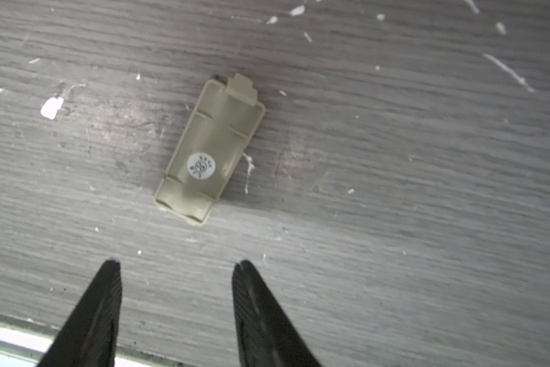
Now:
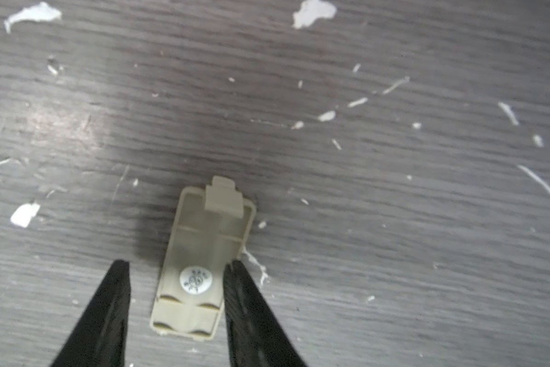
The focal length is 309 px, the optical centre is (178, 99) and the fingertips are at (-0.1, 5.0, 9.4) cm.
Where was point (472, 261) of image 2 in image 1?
[446, 154]
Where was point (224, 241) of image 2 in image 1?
[230, 133]
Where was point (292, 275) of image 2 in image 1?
[275, 165]
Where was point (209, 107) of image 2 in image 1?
[195, 6]
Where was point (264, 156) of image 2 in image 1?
[244, 50]
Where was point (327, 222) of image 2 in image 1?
[304, 113]
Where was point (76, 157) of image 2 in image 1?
[91, 55]
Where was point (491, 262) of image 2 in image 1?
[466, 155]
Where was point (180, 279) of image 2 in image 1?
[187, 163]
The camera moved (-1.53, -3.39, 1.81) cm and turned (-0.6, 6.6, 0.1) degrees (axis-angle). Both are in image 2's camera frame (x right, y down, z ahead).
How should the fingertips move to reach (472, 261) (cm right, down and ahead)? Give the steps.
Match in image 1: (446, 154)
Lens distortion: small
Without the rotation = (446, 154) rotated by (0.6, -6.6, -0.1) degrees = (389, 146)
Disparity in y = 146 - 261 = -115 px
Pixels from centre = 146 - 99 = 47 px
Depth = (focal length × move down - pixels from centre × move ahead) / disparity = (309 × (-3.39) - 47 × 1.81) / (-115) = (-1047.51 - 85.07) / (-115) = -1132.58 / (-115) = 9.8 cm
Right of the camera ≈ 9.4 cm
Down from the camera ≈ 4.8 cm
From the fingertips = (right, down, depth) - fingertips = (9.4, 4.8, 9.8) - (-0.1, 5.0, 9.4) = (9.5, -0.2, 0.4) cm
Between the fingers? no
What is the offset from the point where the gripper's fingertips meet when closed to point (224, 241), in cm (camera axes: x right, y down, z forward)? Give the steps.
Match in image 1: (230, 133)
Lens distortion: small
Without the rotation = (230, 133) rotated by (0.6, -6.6, -0.1) degrees = (194, 129)
Disparity in y = 129 - 241 = -112 px
Pixels from centre = 129 - 99 = 30 px
Depth = (focal length × move down - pixels from centre × move ahead) / disparity = (309 × (-3.39) - 30 × 1.81) / (-112) = (-1047.51 - 54.3) / (-112) = -1101.81 / (-112) = 9.8 cm
Right of the camera ≈ 1.5 cm
Down from the camera ≈ 4.2 cm
From the fingertips = (right, down, depth) - fingertips = (1.5, 4.2, 9.8) - (-0.1, 5.0, 9.4) = (1.6, -0.8, 0.4) cm
Between the fingers? maybe
